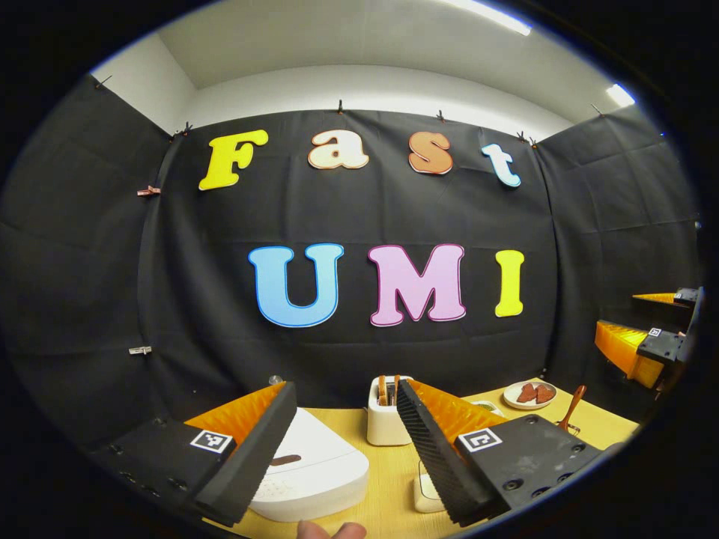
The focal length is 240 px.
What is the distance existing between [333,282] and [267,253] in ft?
0.83

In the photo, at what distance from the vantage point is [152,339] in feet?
2.15

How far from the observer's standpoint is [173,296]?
71.2 cm

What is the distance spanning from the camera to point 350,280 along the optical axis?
0.79 m

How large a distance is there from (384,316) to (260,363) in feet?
1.57

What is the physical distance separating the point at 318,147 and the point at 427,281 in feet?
2.34

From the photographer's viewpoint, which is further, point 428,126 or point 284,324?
point 428,126

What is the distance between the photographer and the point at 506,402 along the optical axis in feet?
1.91

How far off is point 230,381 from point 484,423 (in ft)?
3.06

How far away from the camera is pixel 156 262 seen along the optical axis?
709mm

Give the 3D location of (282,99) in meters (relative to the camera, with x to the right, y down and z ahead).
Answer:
(-0.349, -0.948, 0.840)

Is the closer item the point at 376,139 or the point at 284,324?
the point at 284,324

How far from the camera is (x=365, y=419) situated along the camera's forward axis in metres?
0.64

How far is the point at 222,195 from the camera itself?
0.77 m

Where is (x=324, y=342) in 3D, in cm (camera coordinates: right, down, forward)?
(-11.5, 28.0, 76.7)

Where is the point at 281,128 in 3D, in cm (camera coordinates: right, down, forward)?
(-31.4, -68.6, 81.5)

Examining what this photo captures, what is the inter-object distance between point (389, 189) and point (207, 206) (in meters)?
0.70

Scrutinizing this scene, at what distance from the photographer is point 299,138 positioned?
0.82 m

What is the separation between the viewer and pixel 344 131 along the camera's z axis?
2.756 feet

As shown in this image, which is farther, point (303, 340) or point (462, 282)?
point (462, 282)

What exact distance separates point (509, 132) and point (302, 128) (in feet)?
3.58
